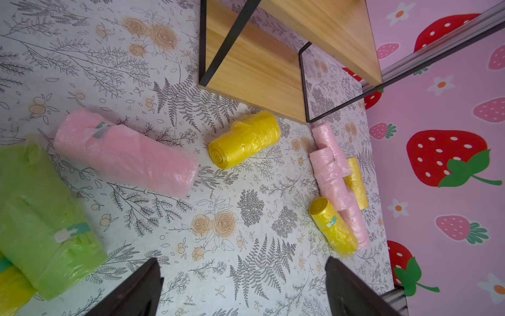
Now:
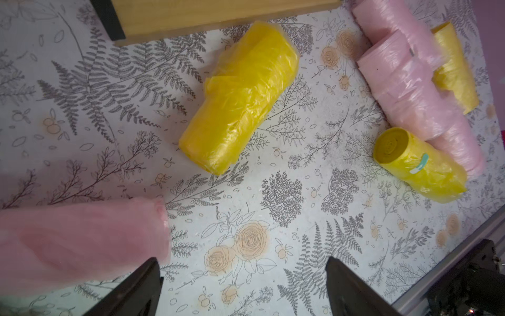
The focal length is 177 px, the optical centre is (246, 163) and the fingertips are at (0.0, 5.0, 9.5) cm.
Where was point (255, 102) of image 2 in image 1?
[256, 141]
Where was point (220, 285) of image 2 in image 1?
[195, 243]
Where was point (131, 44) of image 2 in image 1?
[203, 89]
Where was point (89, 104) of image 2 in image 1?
[171, 103]
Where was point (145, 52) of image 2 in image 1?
[208, 96]
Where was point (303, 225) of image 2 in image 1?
[258, 231]
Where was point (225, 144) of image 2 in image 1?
[237, 151]
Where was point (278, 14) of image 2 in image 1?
[275, 112]
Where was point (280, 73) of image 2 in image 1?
[271, 136]
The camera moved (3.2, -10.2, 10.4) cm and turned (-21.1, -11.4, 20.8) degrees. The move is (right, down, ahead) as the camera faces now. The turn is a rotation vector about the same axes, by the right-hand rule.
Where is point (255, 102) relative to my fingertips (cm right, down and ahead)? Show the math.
In image 1: (256, 141)
Lens distortion: small
Corrected for the turn = (256, 141) rotated by (21.1, 11.4, -20.8) degrees = (272, 58)
Parallax in y = 58 - 102 = -44 px
Pixels from centre = 58 - 163 = -105 px
Depth = (focal length * move down - pixels from centre * move ahead) / parallax = (177 * (-10.2) - (-105) * 10.4) / (-44) = (-1805.4 - (-1092)) / (-44) = -713.4 / (-44) = 16.2 cm
Right of the camera: about 0.9 cm
Down from the camera: about -5.3 cm
From the fingertips = (right, down, depth) - fingertips = (0.9, -5.3, 16.2) - (0.0, 5.0, 9.5) = (0.9, -10.3, 6.7) cm
Would the fingertips close on that exact spot? no
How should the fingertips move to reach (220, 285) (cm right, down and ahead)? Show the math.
In image 1: (195, 243)
Lens distortion: small
Corrected for the turn = (195, 243) rotated by (21.1, 11.4, -20.8) degrees = (251, 178)
Parallax in y = 178 - 285 = -107 px
Pixels from centre = 178 - 163 = 15 px
Depth = (focal length * move down - pixels from centre * move ahead) / parallax = (177 * (-10.2) - 15 * 10.4) / (-107) = (-1805.4 - 156) / (-107) = -1961.4 / (-107) = 18.3 cm
Right of the camera: about -2.7 cm
Down from the camera: about 11.7 cm
From the fingertips = (right, down, depth) - fingertips = (-2.7, 11.7, 18.3) - (0.0, 5.0, 9.5) = (-2.7, 6.7, 8.8) cm
Would the fingertips close on that exact spot? no
